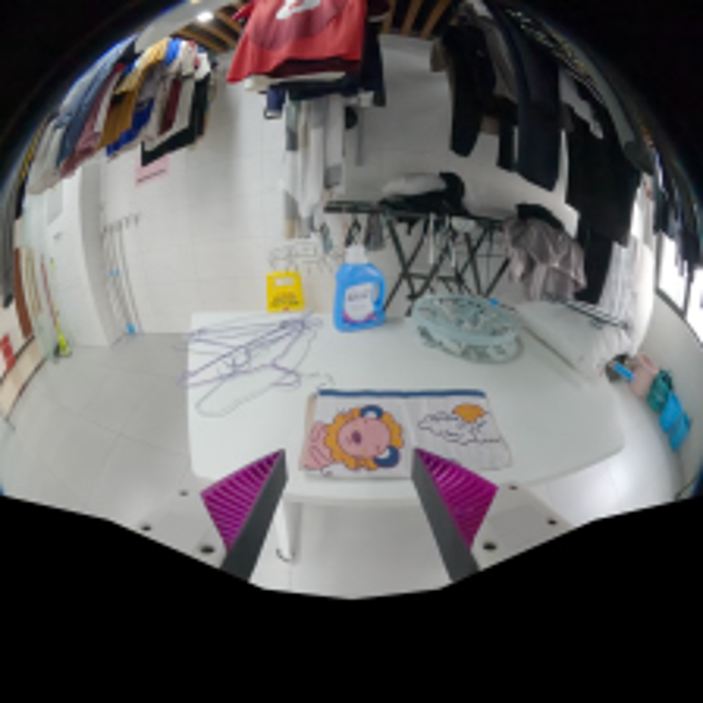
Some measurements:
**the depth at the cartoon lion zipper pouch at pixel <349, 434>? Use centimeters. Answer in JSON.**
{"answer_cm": 44.1}

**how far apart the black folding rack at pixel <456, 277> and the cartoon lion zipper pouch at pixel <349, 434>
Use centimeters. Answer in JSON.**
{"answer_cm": 162.2}

